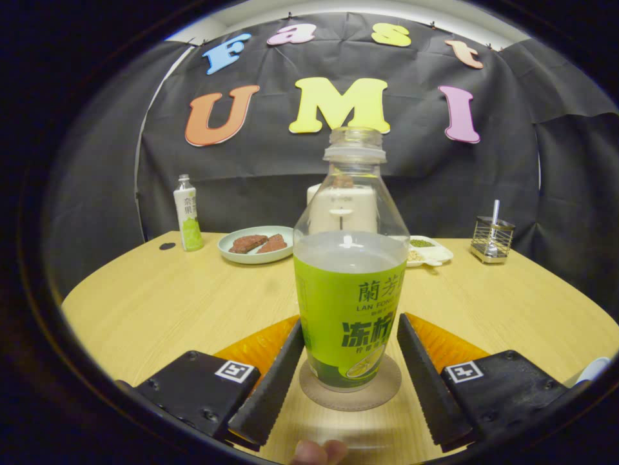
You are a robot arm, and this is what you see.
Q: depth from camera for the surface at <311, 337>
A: 11.3 centimeters
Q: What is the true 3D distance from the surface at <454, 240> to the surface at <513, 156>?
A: 55.9 centimeters
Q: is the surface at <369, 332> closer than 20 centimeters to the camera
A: Yes
